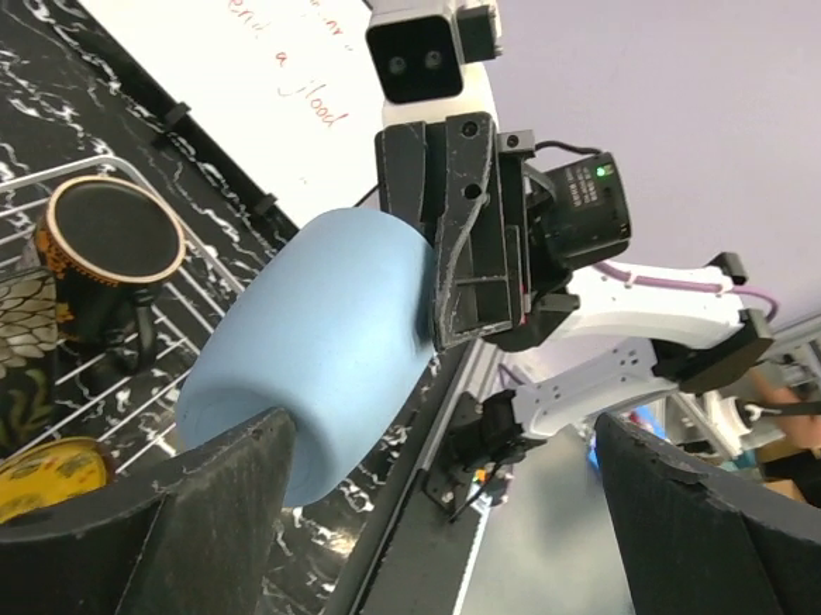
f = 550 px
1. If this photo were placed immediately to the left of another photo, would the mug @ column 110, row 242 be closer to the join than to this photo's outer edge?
No
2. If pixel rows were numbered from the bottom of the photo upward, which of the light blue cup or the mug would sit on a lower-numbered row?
The light blue cup
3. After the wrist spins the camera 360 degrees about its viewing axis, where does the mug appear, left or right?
Left
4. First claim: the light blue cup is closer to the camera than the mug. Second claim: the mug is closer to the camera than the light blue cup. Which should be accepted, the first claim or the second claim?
The first claim
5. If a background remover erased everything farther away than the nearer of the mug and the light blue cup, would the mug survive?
No
